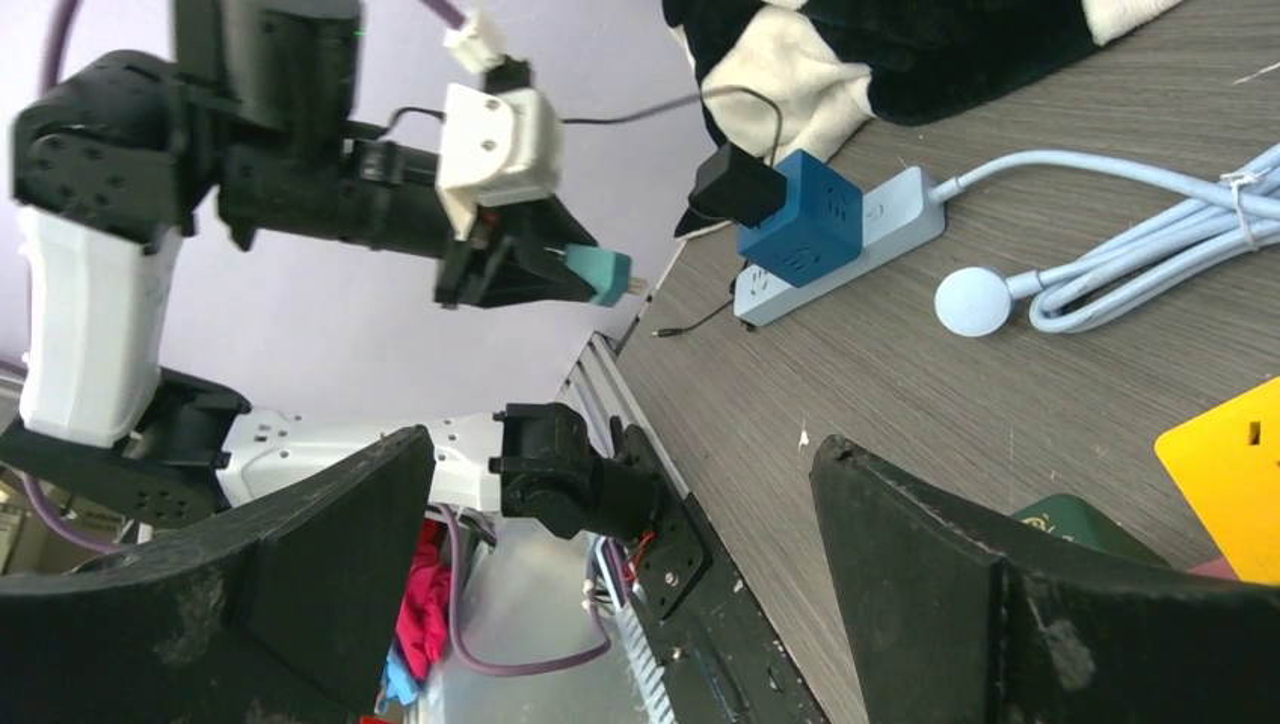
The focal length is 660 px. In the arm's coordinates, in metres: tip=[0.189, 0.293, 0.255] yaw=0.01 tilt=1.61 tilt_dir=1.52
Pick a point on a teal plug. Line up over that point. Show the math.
Teal plug: pixel (593, 263)
Where the gripper would land: (1125, 666)
Error right in the image ≈ -0.121 m
Error up in the image ≈ 0.253 m
Image right, in the arm's axes = (cos(yaw), sin(yaw)) = (cos(0.01), sin(0.01)) = (1.000, 0.010)
Image up, in the arm's axes = (-sin(yaw), cos(yaw)) = (-0.010, 1.000)
Move = error right × image right + error up × image up = -0.121 × (1.000, 0.010) + 0.253 × (-0.010, 1.000) = (-0.124, 0.252) m
New position = tip + move = (0.189, 0.293) + (-0.124, 0.252) = (0.065, 0.545) m
Distance to move = √((-0.124)² + 0.252²) = 0.281 m
Lined up to begin with (within 0.02 m)? 0.281 ≥ 0.02, so no
